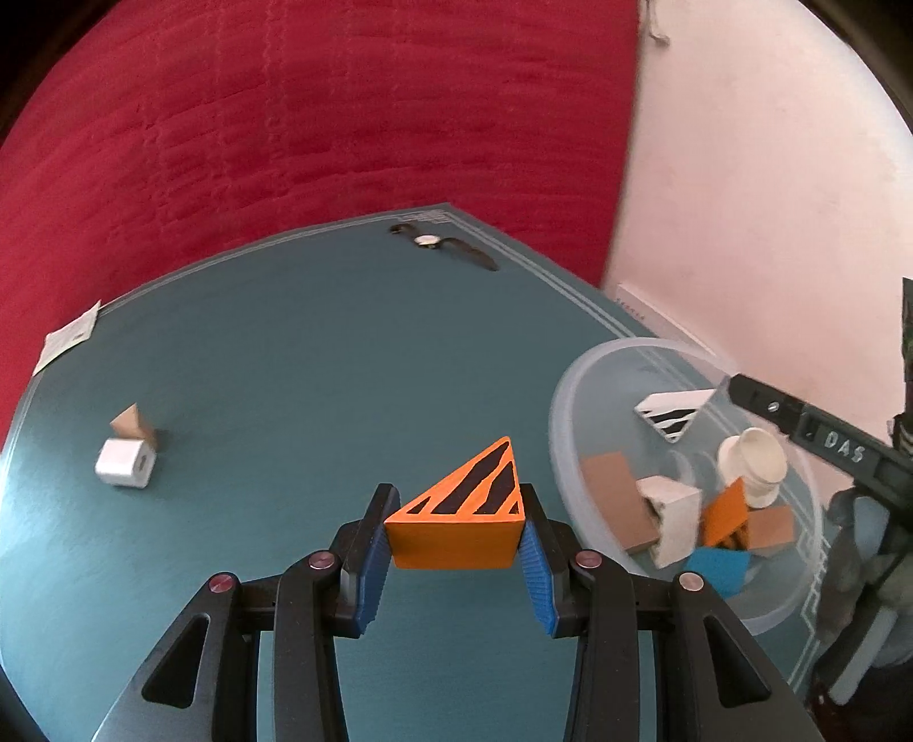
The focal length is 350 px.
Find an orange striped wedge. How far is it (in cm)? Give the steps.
Position in the image: (465, 517)
Endpoints: (384, 526), (521, 499)
Size in the image = sqrt((521 - 384)**2 + (526 - 499)**2) = 140 px
Actual size ~ 4.2 cm
Depth = focal length * actual size / size in the image = 350 * 4.2 / 140 = 10.5 cm
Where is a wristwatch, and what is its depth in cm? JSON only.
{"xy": [440, 244], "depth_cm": 41.5}
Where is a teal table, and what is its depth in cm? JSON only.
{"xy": [286, 371], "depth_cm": 24.8}
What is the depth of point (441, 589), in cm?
15.0
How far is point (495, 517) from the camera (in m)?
0.096
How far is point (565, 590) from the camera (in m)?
0.068
